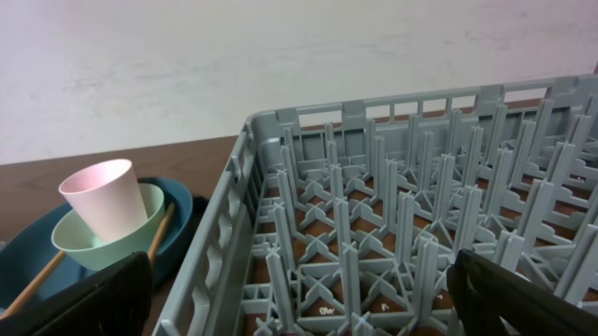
Query: Which half, top or bottom, does the cup occupy after the frame is given a three-quarter turn clockwise?
Result: bottom
Query: As the camera sees it, are both 'the gripper isn't left of the cup' and 'the cup isn't right of the gripper' true?
Result: yes
